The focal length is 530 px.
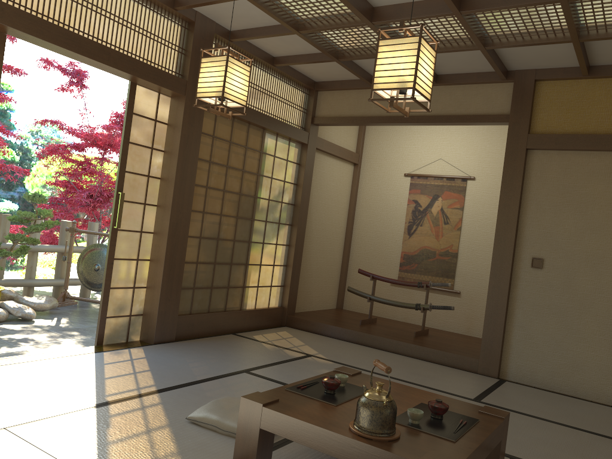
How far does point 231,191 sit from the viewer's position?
549 cm

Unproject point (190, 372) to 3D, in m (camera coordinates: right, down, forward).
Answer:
(-0.86, 1.07, 3.96)

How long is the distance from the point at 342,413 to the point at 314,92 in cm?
473

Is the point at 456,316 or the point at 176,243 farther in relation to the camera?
the point at 456,316

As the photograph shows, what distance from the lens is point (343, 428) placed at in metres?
2.25

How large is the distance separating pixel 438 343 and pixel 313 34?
3.47 m

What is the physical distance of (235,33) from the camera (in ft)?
16.7

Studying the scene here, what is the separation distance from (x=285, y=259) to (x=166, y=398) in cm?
326

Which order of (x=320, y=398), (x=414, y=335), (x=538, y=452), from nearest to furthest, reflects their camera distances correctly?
(x=320, y=398) < (x=538, y=452) < (x=414, y=335)

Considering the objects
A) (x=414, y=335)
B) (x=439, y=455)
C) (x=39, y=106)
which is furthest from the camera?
(x=39, y=106)

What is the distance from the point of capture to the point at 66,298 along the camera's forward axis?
652cm

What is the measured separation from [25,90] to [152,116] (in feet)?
21.1

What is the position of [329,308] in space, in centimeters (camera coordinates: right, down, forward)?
(33, 110, 745)

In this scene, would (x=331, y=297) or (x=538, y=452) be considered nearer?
(x=538, y=452)

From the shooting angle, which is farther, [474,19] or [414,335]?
[414,335]

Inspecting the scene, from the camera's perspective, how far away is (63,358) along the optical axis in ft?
12.8

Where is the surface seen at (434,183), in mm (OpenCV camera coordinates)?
(1697, -613, 7018)

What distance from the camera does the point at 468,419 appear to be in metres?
2.57

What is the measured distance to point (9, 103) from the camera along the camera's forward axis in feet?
31.2

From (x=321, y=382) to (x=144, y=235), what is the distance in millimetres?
2538

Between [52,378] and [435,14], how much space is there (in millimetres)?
3730

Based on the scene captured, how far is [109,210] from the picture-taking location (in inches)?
426

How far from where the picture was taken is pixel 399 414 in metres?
2.53
